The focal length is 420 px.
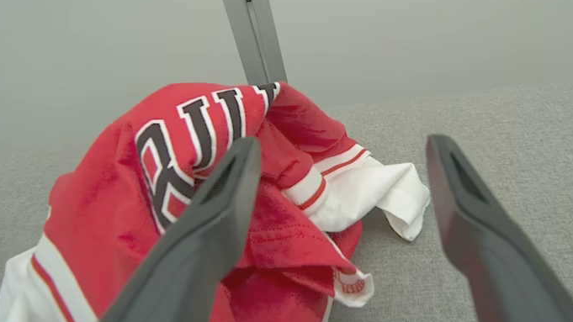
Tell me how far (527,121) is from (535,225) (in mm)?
132

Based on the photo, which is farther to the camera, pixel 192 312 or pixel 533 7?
pixel 533 7

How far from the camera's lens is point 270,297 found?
0.197 m

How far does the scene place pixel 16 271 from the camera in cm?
22.7

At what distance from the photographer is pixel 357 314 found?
0.759 ft

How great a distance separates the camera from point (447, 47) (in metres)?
0.681

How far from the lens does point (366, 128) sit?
1.290ft

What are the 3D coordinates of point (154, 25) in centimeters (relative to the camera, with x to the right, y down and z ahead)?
(-23.5, -24.3, 74.8)

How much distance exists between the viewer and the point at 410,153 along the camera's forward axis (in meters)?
0.334

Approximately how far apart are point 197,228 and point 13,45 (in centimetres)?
91.9

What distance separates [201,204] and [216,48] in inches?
27.84

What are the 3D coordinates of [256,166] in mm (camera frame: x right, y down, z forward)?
(-7, 1, 107)

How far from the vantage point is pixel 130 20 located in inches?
29.54

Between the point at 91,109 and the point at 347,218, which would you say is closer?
the point at 347,218

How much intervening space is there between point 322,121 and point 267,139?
0.061 m

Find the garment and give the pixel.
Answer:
(127, 208)

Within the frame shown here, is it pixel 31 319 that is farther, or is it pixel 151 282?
pixel 31 319

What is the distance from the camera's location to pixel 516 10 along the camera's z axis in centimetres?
62.6
